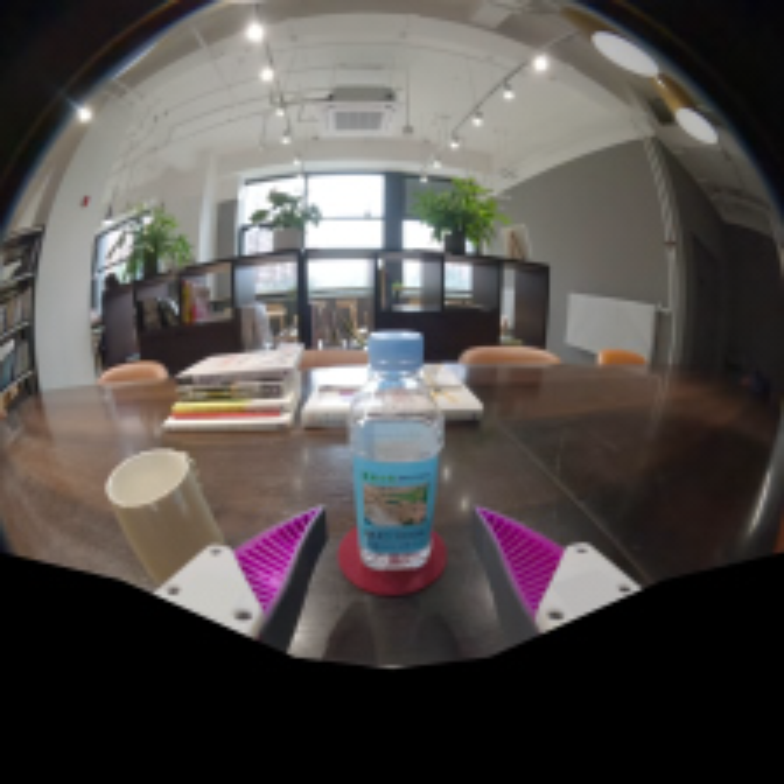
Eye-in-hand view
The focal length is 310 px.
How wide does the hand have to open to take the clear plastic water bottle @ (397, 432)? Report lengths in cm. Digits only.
5.1
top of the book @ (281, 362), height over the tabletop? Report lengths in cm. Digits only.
8.2
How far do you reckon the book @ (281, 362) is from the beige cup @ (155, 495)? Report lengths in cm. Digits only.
39.5
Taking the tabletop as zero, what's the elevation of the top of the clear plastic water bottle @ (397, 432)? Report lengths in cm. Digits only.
17.2
